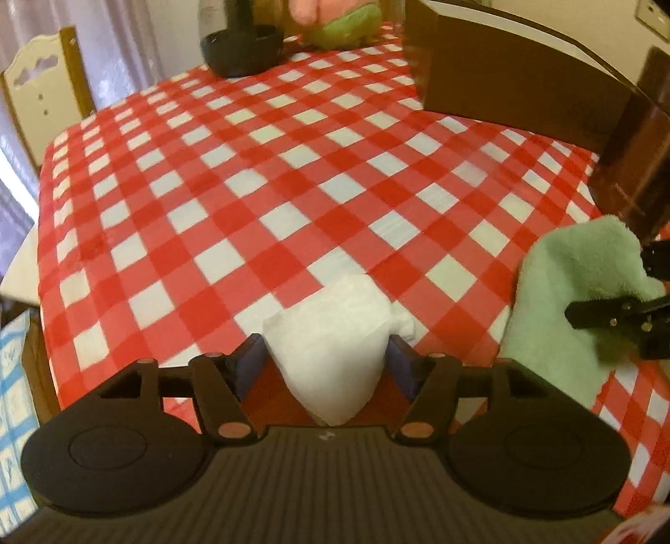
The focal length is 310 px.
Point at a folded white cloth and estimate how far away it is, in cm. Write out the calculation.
Pixel: (335, 334)
Edges: (299, 302), (377, 381)
Size in the image = sqrt((377 - 299)**2 + (381 - 302)**2) = 111 px
Actual size ~ 5.5 cm
Distance = focal length * actual size / size in the image = 310 * 5.5 / 111 = 15.4 cm
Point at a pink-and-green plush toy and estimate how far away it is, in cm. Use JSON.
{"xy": [335, 21], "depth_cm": 36.8}
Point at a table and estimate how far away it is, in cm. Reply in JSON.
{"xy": [260, 176], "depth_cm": 25.0}
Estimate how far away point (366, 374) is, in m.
0.14
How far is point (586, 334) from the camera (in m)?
0.15
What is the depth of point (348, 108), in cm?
31.7
